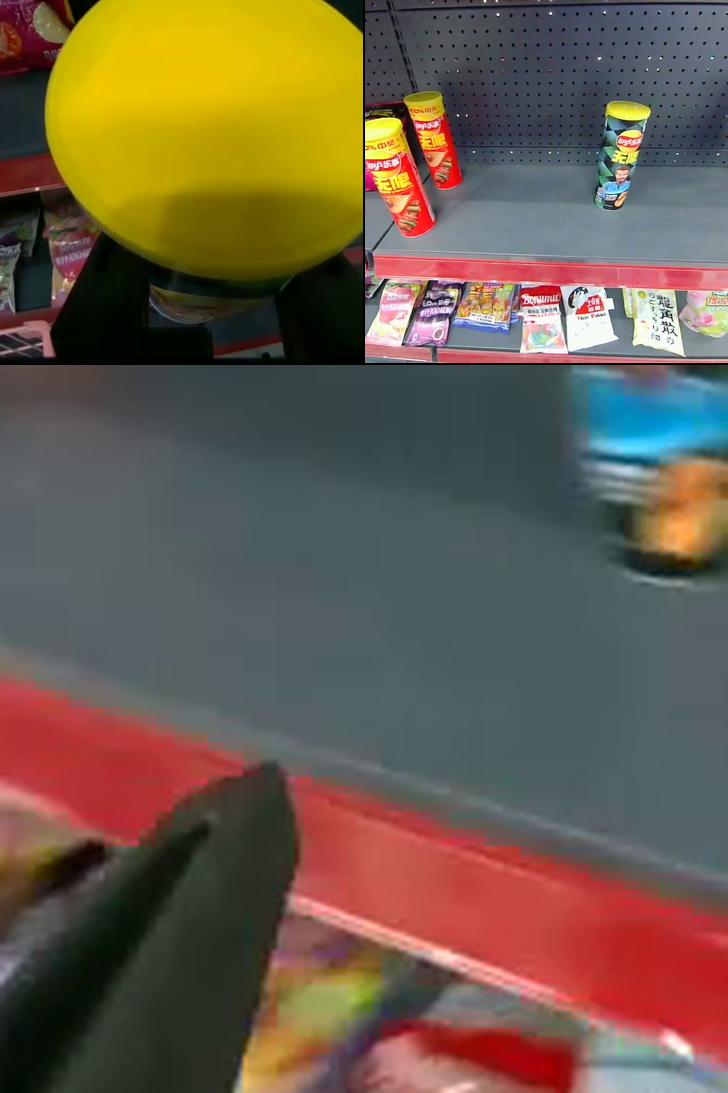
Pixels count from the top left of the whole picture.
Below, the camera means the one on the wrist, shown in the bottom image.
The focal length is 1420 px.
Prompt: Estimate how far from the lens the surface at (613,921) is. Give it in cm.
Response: Close to 35.8 centimetres.

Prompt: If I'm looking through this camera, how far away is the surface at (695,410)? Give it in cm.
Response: Roughly 41.9 centimetres from the viewpoint.

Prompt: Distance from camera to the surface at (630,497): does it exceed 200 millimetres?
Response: yes

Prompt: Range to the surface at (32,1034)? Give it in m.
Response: Maybe 0.097 metres.

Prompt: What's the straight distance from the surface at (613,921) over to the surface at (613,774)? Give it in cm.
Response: About 5.2 centimetres apart.

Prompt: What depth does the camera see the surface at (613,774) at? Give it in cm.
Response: It's about 39.5 centimetres away.

